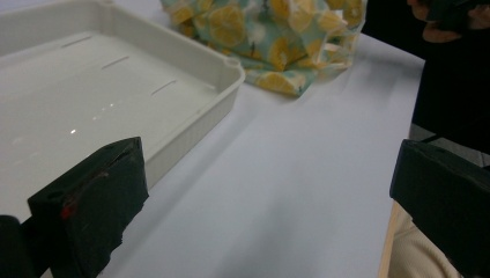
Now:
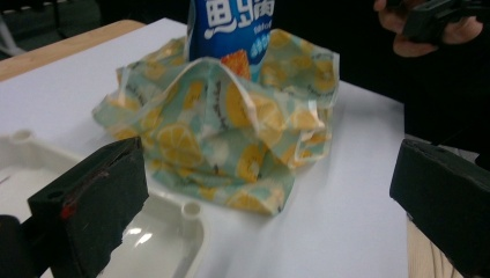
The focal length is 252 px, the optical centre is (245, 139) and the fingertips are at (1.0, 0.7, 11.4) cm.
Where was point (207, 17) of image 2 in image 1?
out of view
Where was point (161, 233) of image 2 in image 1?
[201, 88]
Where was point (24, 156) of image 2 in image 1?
[105, 20]
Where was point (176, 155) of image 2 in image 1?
[222, 33]
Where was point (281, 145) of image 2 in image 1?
[309, 33]
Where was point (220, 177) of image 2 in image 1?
[254, 60]
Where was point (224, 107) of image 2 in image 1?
out of view
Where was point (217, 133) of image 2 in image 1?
[259, 13]
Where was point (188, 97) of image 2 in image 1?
out of view
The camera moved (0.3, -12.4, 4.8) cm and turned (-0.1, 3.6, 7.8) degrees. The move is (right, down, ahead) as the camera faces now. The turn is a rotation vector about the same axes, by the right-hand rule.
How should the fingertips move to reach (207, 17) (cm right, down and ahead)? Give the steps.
Same point in image 1: out of view, so can't triangulate
Depth by eye: about 20.3 cm
Right of the camera = (x - centre x) * depth / focal length = (207 - 245) * 20.3 / 252 = -3.1 cm
Down from the camera = (y - centre y) * depth / focal length = (17 - 139) * 20.3 / 252 = -9.8 cm
From the fingertips = (right, down, depth) - fingertips = (-3.1, -9.8, 20.3) - (1.0, 0.7, 11.4) = (-4.1, -10.5, 8.9) cm
Between the fingers? no
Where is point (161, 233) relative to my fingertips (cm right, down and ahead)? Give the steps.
Same point in image 1: (201, 88)
Lens distortion: small
Corrected for the turn = (201, 88) rotated by (0.1, -3.6, -7.8) degrees = (178, 94)
Parallax in y = 94 - 233 = -139 px
Pixels from centre = 94 - 139 = -45 px
Depth = (focal length * move down - pixels from centre * move ahead) / parallax = (252 * (-12.4) - (-45) * 4.8) / (-139) = (-3124.8 - (-216)) / (-139) = -2908.8 / (-139) = 20.9 cm
Right of the camera = (x - centre x) * depth / focal length = (161 - 245) * 20.9 / 252 = -7.0 cm
Down from the camera = (y - centre y) * depth / focal length = (233 - 139) * 20.9 / 252 = 7.8 cm
From the fingertips = (right, down, depth) - fingertips = (-7.0, 7.8, 20.9) - (1.0, 0.7, 11.4) = (-8.0, 7.1, 9.5) cm
Between the fingers? no
